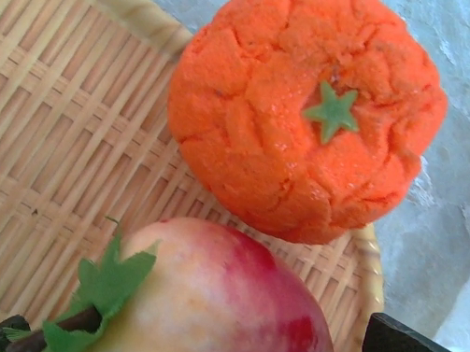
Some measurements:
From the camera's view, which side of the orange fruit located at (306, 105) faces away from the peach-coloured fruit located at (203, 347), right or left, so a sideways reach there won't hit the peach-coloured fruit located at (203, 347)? Right.
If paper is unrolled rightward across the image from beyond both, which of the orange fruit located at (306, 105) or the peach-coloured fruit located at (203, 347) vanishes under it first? The peach-coloured fruit.
